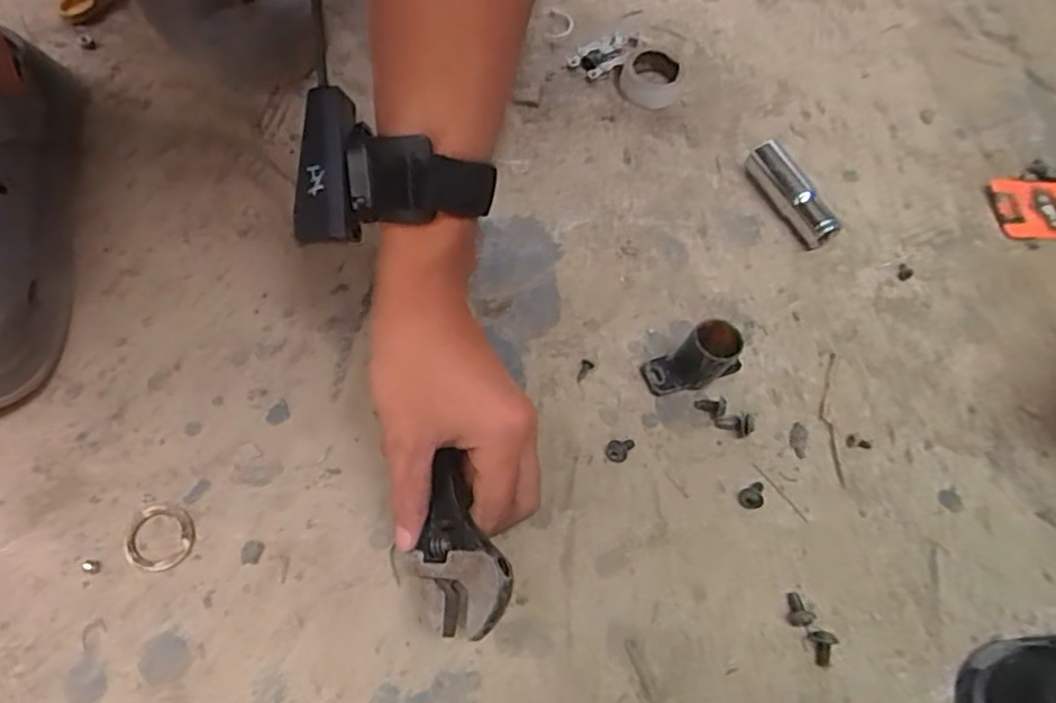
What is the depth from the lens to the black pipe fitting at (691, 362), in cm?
39.0
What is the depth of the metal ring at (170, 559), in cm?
34.6
